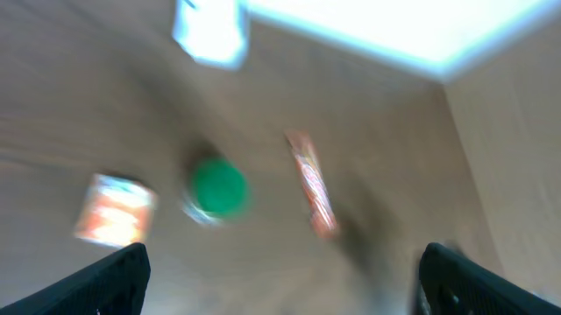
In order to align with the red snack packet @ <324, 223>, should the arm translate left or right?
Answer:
Right.
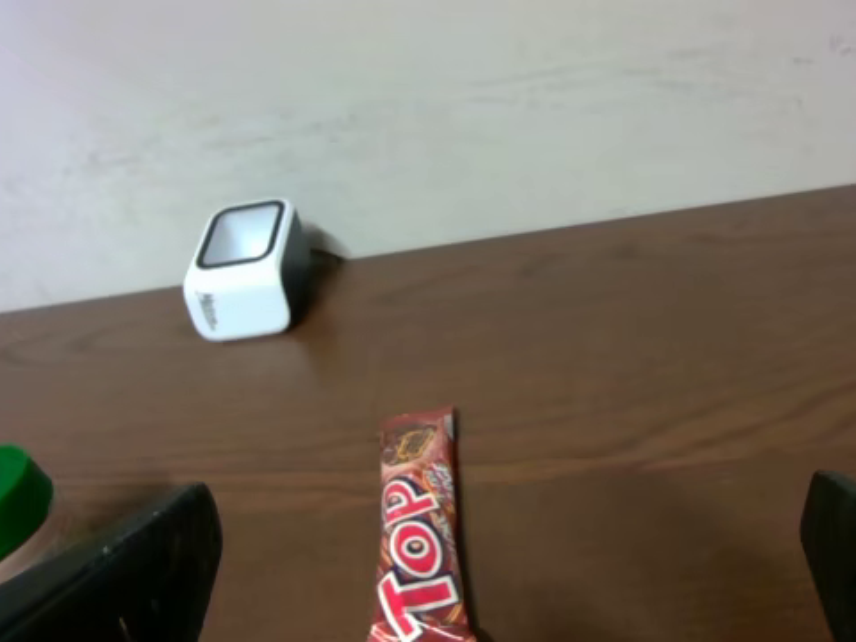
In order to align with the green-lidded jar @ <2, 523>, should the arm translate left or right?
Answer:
Left.
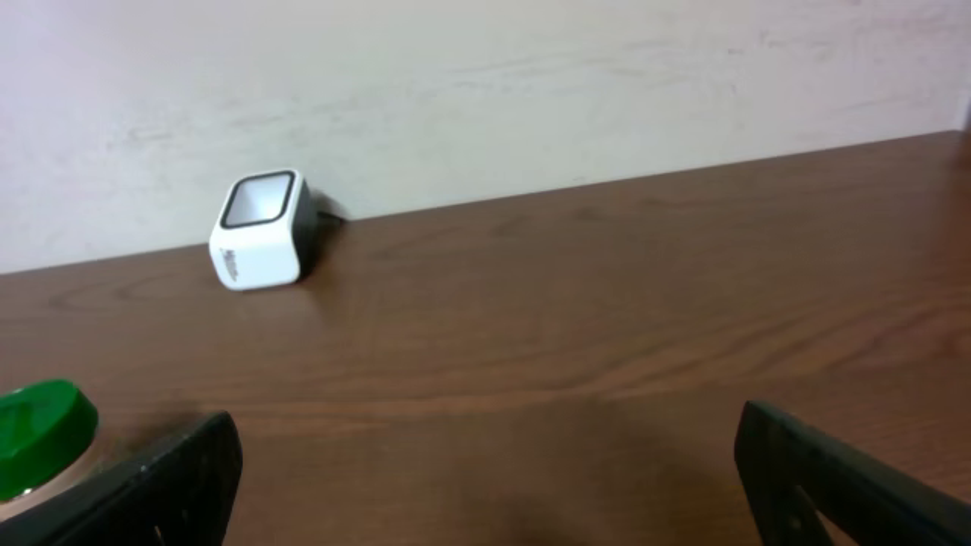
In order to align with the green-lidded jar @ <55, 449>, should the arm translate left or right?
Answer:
Left.
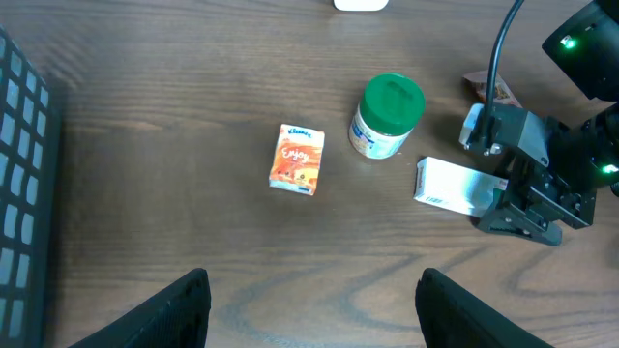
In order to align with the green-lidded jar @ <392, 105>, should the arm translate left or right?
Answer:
Right.
